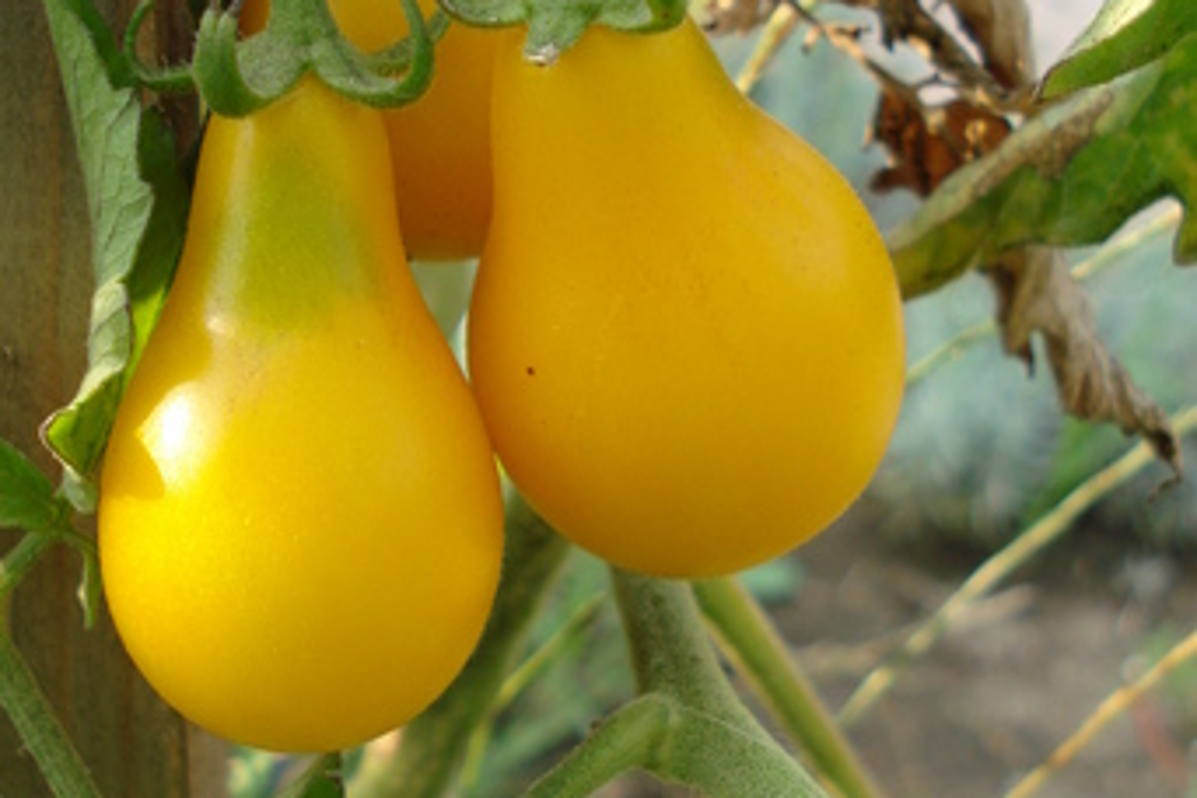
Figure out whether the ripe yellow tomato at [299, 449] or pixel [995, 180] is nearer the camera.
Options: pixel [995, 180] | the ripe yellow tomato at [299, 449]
the ripe yellow tomato at [299, 449]
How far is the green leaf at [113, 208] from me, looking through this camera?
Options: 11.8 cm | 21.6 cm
21.6 cm
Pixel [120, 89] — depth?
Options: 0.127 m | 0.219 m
0.219 m
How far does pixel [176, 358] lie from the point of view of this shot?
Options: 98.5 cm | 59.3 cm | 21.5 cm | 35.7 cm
21.5 cm
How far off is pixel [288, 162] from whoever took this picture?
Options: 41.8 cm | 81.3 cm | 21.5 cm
21.5 cm
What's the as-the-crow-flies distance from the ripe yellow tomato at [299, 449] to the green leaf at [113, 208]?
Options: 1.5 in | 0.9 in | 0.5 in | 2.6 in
0.9 in
